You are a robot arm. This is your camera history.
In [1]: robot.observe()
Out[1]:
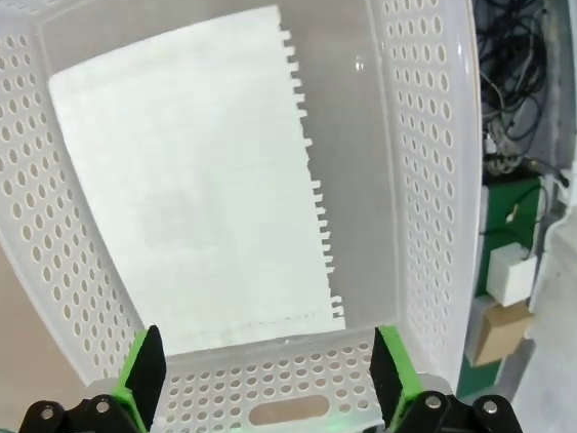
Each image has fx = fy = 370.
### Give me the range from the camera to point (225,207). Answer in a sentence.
Looking through the camera, point (225,207) is about 21.5 cm away.

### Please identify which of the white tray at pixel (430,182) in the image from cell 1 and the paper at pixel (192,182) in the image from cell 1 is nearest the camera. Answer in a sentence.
In the comparison between the white tray at pixel (430,182) in the image from cell 1 and the paper at pixel (192,182) in the image from cell 1, the closer to the camera is the white tray.

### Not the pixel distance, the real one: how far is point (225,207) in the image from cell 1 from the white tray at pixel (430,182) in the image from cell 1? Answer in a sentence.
From point (225,207) in the image from cell 1 to the white tray at pixel (430,182) in the image from cell 1 it is 11.4 cm.

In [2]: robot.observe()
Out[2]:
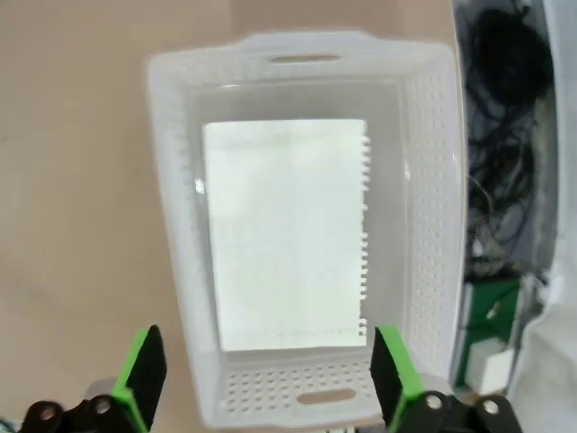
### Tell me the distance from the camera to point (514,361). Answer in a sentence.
Point (514,361) appears at a camera distance of 135.5 cm.

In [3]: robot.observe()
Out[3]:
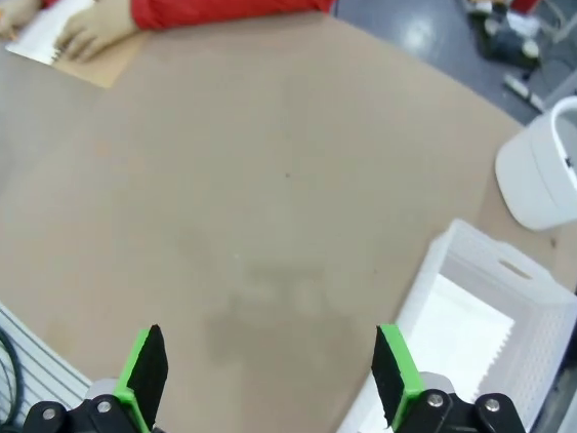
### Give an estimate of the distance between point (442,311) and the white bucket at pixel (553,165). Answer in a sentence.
distance from point (442,311) to the white bucket at pixel (553,165) is roughly 21.4 cm

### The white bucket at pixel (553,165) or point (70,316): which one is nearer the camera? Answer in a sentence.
Of the white bucket at pixel (553,165) and point (70,316), the one in front from the camera's view is the white bucket at pixel (553,165).

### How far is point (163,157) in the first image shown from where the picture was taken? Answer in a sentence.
Point (163,157) in the first image shown lies at roughly 19.8 cm from the camera.

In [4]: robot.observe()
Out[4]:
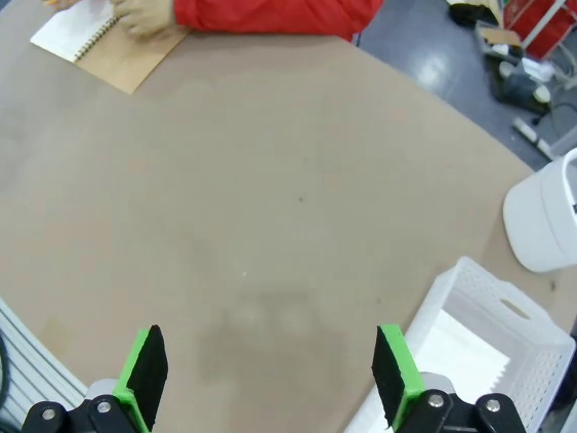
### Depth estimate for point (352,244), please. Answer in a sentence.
Point (352,244) appears at a camera distance of 44.0 cm.

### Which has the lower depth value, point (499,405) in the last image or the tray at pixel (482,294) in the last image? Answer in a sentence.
Comparing point (499,405) in the last image and the tray at pixel (482,294) in the last image, the smaller distance from the camera belongs to point (499,405) in the last image.

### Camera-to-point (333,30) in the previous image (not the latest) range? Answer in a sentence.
The z-distance from the camera to point (333,30) in the previous image (not the latest) is 49.2 cm.

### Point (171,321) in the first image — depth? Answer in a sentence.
The depth of point (171,321) in the first image is 24.5 cm.

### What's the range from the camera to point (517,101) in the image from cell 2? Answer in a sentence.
Relative to the camera, point (517,101) in the image from cell 2 sits at a depth of 121.2 cm.

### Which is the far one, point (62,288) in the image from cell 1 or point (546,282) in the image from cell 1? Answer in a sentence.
Of point (62,288) in the image from cell 1 and point (546,282) in the image from cell 1, the one with the larger depth is point (546,282) in the image from cell 1.

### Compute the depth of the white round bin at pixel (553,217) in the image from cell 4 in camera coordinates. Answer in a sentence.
From where the picture was taken, the white round bin at pixel (553,217) in the image from cell 4 is about 35.3 cm away.

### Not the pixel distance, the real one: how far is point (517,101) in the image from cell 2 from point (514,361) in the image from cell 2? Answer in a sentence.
Taking depth into account, point (517,101) in the image from cell 2 and point (514,361) in the image from cell 2 are 110.0 cm apart.

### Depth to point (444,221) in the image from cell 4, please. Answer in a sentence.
Point (444,221) in the image from cell 4 is at a depth of 45.4 cm.

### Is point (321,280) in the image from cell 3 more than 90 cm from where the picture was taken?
no

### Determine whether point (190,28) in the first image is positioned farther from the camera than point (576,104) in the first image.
no

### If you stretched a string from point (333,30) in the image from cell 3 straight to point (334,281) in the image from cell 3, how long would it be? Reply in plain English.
Straight-line distance, point (333,30) in the image from cell 3 to point (334,281) in the image from cell 3: 35.1 cm.

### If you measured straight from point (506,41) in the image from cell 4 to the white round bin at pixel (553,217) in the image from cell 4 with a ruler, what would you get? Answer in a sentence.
Point (506,41) in the image from cell 4 and the white round bin at pixel (553,217) in the image from cell 4 sit about 175.3 cm from each other.

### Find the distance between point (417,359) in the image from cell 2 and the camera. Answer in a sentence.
Point (417,359) in the image from cell 2 is at a depth of 33.7 cm.

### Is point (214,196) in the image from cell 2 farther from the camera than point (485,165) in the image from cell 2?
no

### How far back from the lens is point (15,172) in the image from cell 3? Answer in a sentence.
The distance between the lens and point (15,172) in the image from cell 3 is 43.7 cm.

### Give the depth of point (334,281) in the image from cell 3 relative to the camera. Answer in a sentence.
The camera depth at point (334,281) in the image from cell 3 is 42.2 cm.

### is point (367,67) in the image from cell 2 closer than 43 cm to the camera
yes

